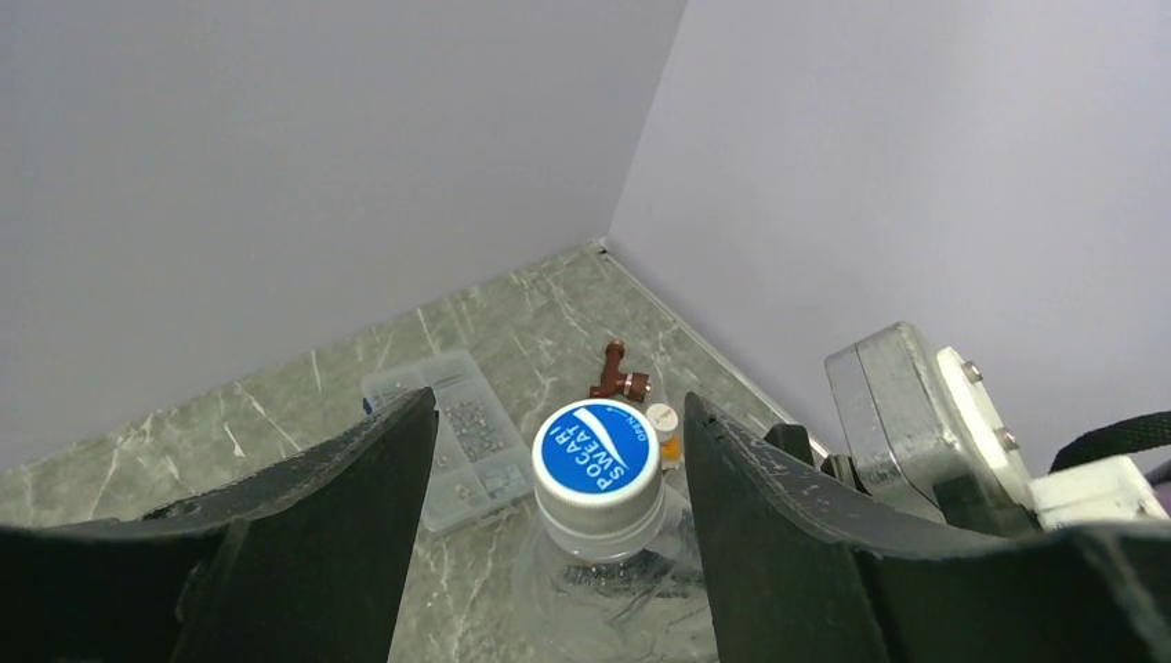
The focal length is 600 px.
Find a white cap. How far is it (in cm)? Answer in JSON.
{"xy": [595, 445], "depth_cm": 13.5}
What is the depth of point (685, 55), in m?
0.814
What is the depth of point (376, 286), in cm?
74.3
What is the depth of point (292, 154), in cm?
55.2
